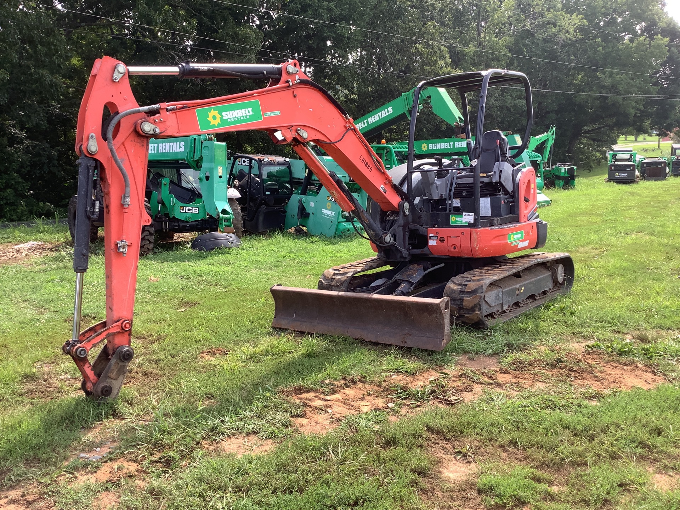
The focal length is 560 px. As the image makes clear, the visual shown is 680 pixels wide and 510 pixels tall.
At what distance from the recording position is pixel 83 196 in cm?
382

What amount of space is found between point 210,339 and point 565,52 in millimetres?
40897

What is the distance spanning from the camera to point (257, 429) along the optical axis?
3.87 m

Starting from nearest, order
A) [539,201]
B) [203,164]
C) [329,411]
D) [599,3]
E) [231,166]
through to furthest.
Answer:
1. [329,411]
2. [203,164]
3. [231,166]
4. [539,201]
5. [599,3]

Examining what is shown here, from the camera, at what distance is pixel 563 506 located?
2.88m

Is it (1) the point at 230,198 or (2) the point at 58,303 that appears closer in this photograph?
(2) the point at 58,303

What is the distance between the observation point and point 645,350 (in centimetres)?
509

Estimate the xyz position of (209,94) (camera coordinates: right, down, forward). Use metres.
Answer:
(-5.11, -6.25, 21.89)

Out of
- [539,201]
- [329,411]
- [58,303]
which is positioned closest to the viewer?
[329,411]

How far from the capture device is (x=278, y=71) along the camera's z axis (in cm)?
502

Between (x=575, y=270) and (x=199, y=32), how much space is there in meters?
17.3

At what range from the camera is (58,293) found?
786 cm

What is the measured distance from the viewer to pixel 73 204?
10.5m

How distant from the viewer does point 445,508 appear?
9.66 feet

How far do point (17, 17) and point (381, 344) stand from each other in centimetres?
1566

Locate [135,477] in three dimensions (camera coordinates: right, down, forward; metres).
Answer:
(-1.22, 1.32, 3.34)

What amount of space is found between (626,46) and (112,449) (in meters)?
45.4

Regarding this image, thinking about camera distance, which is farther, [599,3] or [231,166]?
[599,3]

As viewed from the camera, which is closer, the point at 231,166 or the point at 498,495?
the point at 498,495

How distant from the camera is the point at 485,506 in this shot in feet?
9.70

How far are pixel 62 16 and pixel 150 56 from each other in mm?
2957

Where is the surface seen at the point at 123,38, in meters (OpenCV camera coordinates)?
(-7.57, -7.56, 19.58)

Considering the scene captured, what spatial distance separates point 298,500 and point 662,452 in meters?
2.22
